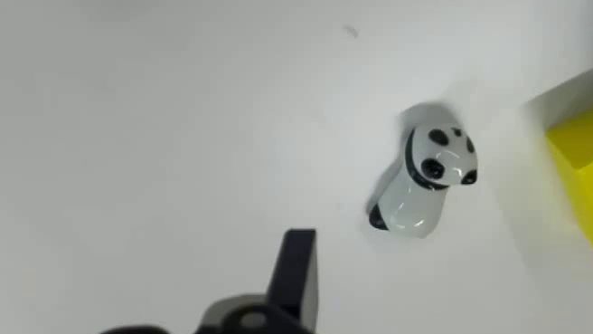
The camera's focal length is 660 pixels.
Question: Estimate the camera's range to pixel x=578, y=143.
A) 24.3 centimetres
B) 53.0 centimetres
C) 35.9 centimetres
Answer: A

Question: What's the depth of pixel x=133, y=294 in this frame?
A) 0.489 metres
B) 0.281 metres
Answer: B

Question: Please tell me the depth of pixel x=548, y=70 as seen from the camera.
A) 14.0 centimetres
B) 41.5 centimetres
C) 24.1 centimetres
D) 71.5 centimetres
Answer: C

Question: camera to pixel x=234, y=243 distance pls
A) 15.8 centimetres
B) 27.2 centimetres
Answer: B

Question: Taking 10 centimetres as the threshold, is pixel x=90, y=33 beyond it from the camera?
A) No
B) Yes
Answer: B

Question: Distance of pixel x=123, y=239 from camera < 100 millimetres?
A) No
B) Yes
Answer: A

